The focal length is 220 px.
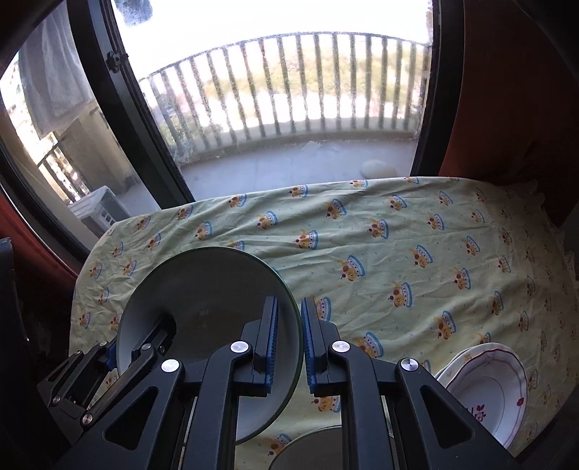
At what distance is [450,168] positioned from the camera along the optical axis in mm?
417

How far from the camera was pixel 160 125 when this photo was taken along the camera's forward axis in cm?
45.5

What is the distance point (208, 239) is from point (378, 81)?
0.527 meters

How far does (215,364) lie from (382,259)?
29.3 centimetres

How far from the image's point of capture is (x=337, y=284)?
0.298 metres

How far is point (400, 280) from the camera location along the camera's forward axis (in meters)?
0.287

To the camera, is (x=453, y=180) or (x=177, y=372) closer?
(x=177, y=372)

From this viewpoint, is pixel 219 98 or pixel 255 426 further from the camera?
pixel 219 98

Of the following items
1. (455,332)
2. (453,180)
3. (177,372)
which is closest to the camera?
(177,372)

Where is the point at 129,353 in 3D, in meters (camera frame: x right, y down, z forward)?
(-0.107, 0.071, 0.110)

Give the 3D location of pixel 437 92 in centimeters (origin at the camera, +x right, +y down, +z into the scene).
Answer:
(36.9, -38.4, 35.4)

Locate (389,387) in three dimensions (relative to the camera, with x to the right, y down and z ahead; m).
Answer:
(0.037, 0.050, 0.062)

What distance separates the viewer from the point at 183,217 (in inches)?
16.37

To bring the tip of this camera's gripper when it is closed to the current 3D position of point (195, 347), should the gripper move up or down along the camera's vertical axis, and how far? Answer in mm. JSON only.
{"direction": "down", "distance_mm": 36}

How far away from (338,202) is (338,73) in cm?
32.6

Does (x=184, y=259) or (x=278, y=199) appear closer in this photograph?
(x=184, y=259)

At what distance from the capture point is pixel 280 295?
0.117 metres

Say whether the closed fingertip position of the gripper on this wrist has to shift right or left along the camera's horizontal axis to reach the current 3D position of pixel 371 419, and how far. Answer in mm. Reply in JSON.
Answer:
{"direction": "right", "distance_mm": 22}

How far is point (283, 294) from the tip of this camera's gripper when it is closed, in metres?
0.019

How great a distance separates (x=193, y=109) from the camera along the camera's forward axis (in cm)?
44.2

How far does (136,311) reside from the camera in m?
0.125

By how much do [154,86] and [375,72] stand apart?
0.531 metres

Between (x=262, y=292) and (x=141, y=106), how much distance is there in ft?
1.882

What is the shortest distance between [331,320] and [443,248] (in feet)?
0.735

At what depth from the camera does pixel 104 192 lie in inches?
44.29

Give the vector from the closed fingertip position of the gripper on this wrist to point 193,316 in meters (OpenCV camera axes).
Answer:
(-0.068, 0.012, 0.015)

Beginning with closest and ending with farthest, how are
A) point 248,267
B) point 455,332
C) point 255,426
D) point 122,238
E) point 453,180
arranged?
point 255,426 < point 248,267 < point 455,332 < point 453,180 < point 122,238
